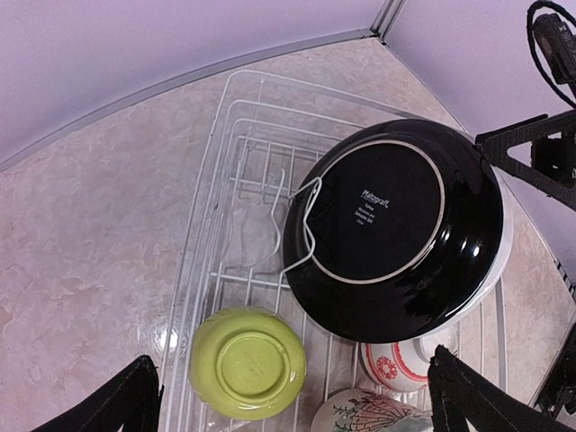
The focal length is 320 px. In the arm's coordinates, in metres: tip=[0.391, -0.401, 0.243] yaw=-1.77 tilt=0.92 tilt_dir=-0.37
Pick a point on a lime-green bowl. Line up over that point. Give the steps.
Lime-green bowl: pixel (248, 357)
Where the gripper would land: (250, 365)
Offset right in the picture: about -0.001 m
Offset up in the picture: about 0.006 m
Picture right, in the arm's axes = (cos(yaw), sin(yaw)) = (cos(-1.77), sin(-1.77)) = (-0.198, -0.980)
Picture up, in the arm's axes = (-sin(yaw), cos(yaw)) = (0.980, -0.198)
Move = offset right * picture right + offset up * picture up = -0.001 * (-0.198, -0.980) + 0.006 * (0.980, -0.198) = (0.006, 0.000) m
Target = tip + move = (0.391, -0.401) + (0.006, 0.000) = (0.397, -0.401) m
Length of the move = sqrt(0.006^2 + 0.000^2) = 0.006 m
Lined up already (within 0.02 m)? 0.006 < 0.02, so yes
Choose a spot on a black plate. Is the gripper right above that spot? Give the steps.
Black plate: pixel (405, 220)
Where the gripper would land: (250, 365)
Offset right in the picture: about 0.114 m
Offset up in the picture: about 0.104 m
Picture right, in the arm's axes = (cos(yaw), sin(yaw)) = (cos(-1.77), sin(-1.77)) = (-0.198, -0.980)
Picture up, in the arm's axes = (-sin(yaw), cos(yaw)) = (0.980, -0.198)
Move = offset right * picture right + offset up * picture up = 0.114 * (-0.198, -0.980) + 0.104 * (0.980, -0.198) = (0.079, -0.132) m
Target = tip + move = (0.391, -0.401) + (0.079, -0.132) = (0.470, -0.533) m
Length of the move = sqrt(0.079^2 + (-0.132)^2) = 0.154 m
Lined up (within 0.02 m)? 0.154 >= 0.02, so no
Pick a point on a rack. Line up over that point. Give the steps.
Rack: pixel (276, 123)
Where the gripper would land: (250, 365)
Offset right in the picture: about 0.033 m
Offset up in the picture: about 0.307 m
Picture right, in the arm's axes = (cos(yaw), sin(yaw)) = (cos(-1.77), sin(-1.77)) = (-0.198, -0.980)
Picture up, in the arm's axes = (-sin(yaw), cos(yaw)) = (0.980, -0.198)
Move = offset right * picture right + offset up * picture up = 0.033 * (-0.198, -0.980) + 0.307 * (0.980, -0.198) = (0.294, -0.093) m
Target = tip + move = (0.391, -0.401) + (0.294, -0.093) = (0.685, -0.494) m
Length of the move = sqrt(0.294^2 + (-0.093)^2) = 0.308 m
Lined up already (within 0.02 m)? 0.308 >= 0.02, so no
